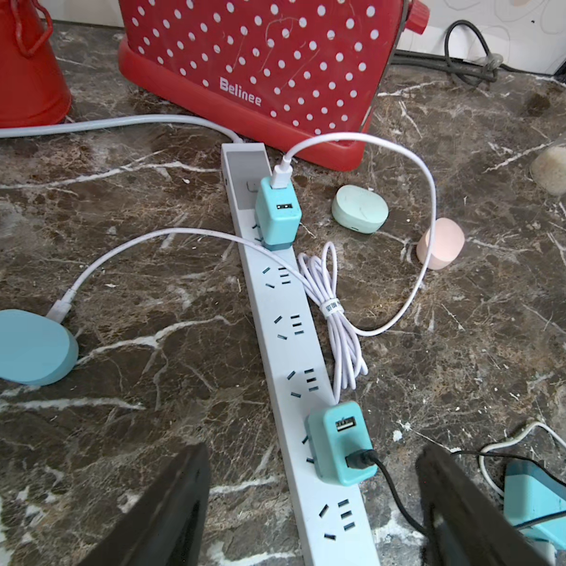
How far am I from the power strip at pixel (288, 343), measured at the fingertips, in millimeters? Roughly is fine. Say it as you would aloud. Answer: One hundred fifty-three millimetres.
